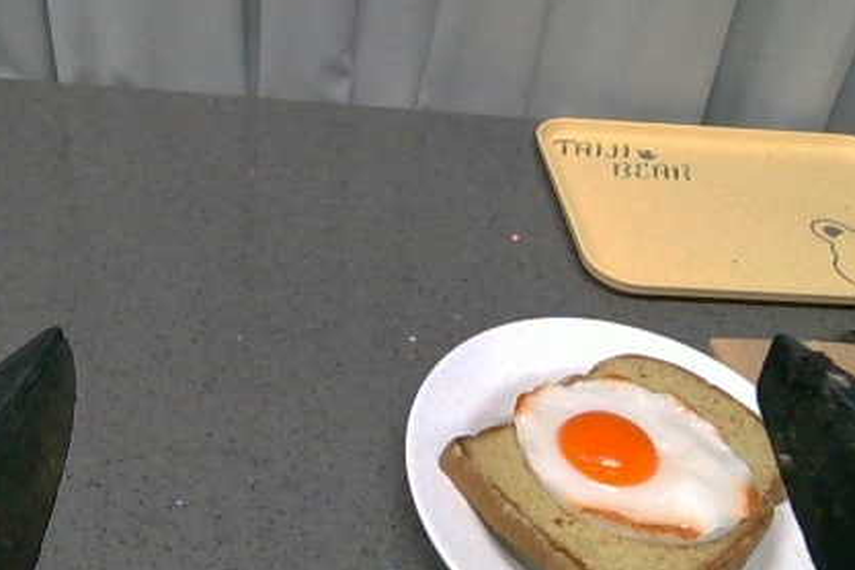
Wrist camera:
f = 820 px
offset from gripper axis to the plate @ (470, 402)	2.3 inches to the right and 8.9 inches down
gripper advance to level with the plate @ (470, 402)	9.2 inches
